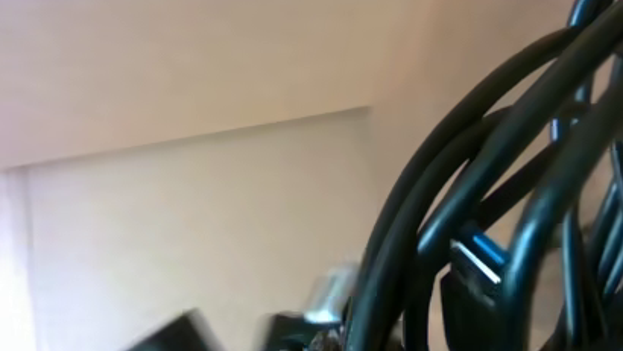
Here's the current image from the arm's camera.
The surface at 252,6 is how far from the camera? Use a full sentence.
The z-distance from the camera to the surface at 252,6 is 51.9 centimeters.
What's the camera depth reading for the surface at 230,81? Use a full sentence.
The surface at 230,81 is at a depth of 68.2 centimeters.
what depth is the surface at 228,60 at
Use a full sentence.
The distance from the camera to the surface at 228,60 is 62.4 centimeters.
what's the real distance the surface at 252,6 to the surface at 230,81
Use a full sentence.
Between the surface at 252,6 and the surface at 230,81, the distance is 17.7 centimeters.
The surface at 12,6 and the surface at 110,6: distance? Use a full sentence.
The surface at 12,6 and the surface at 110,6 sit about 7.6 centimeters from each other.
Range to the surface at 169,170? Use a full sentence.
The range from the camera to the surface at 169,170 is 94.4 centimeters.
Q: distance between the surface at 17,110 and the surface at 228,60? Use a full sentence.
Measured in 3D, the distance from the surface at 17,110 to the surface at 228,60 is 26.4 centimeters.
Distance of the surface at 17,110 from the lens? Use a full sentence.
The z-distance from the camera to the surface at 17,110 is 64.7 centimeters.
